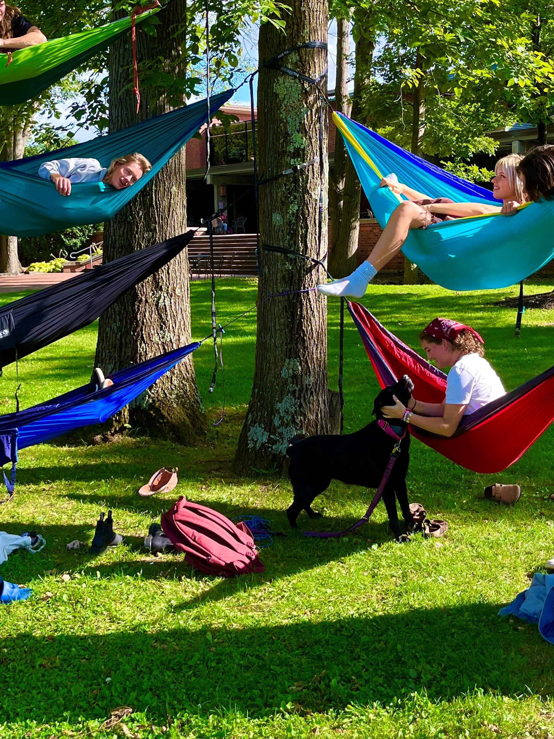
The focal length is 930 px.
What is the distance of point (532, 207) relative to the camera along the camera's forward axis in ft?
12.3

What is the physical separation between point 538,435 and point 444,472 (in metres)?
1.65

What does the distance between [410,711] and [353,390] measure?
15.5ft

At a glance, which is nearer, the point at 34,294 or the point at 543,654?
the point at 543,654

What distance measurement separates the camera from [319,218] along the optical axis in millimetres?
4740

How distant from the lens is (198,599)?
11.9 feet

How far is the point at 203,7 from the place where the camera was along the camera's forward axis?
5245 millimetres

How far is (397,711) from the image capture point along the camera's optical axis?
279 cm

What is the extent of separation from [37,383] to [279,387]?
375 centimetres

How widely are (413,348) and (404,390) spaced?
4417 mm

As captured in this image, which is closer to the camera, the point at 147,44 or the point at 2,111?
the point at 147,44

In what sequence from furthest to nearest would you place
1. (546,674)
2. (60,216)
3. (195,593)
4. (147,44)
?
1. (147,44)
2. (60,216)
3. (195,593)
4. (546,674)

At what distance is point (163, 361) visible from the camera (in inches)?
178

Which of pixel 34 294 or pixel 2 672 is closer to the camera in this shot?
pixel 2 672

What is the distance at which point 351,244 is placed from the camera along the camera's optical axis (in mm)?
13972

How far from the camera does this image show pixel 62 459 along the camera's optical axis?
220 inches

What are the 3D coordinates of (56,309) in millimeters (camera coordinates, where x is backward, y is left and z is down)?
(-4490, 1069, -294)

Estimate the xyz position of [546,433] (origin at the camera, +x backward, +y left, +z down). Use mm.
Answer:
(-6191, -1770, 410)

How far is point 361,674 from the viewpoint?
3.01m

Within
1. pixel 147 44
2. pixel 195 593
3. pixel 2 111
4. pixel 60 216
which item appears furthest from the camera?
pixel 2 111

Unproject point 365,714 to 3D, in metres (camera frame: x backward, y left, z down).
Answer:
(-2.78, -0.25, 0.99)

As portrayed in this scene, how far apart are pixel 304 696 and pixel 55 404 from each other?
2025 mm

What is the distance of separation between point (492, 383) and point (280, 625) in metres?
1.34
